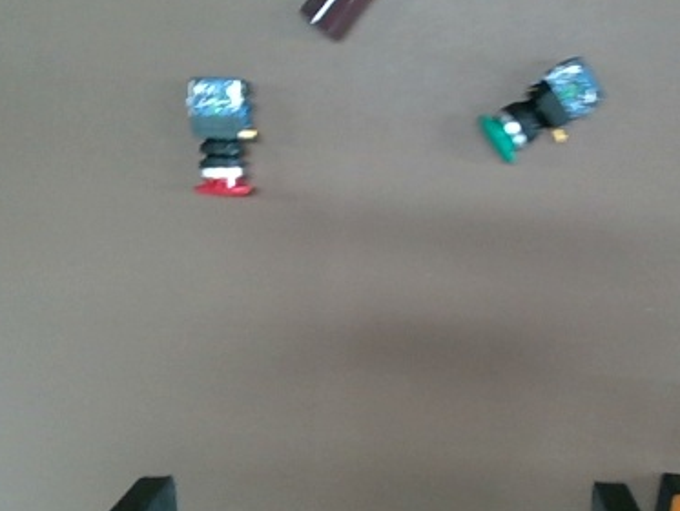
**Question:** Is the gap between the camera and the spot at (101, 190) smaller than 15 inches?
**Answer:** No.

**Question:** Is the gap between the camera and the spot at (278, 462) smaller than 35 inches?
**Answer:** Yes.

**Question:** Is the gap between the camera and the spot at (598, 97) smaller than 9 inches?
**Answer:** No.

